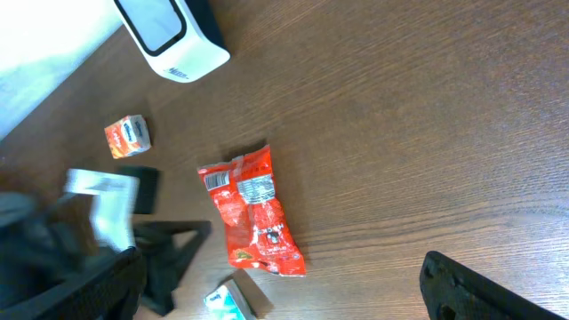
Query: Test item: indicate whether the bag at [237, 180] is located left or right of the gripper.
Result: left
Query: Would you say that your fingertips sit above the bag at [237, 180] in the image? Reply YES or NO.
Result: NO
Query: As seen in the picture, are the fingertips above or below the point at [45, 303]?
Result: above
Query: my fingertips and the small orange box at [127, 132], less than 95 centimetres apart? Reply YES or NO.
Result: YES
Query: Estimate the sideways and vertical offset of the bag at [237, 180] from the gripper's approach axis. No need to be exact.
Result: 6 centimetres to the left, 10 centimetres down
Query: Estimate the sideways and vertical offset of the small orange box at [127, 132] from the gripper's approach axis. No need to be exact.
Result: 24 centimetres to the left, 7 centimetres down
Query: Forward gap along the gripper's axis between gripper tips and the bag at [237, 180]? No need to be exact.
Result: 24 centimetres
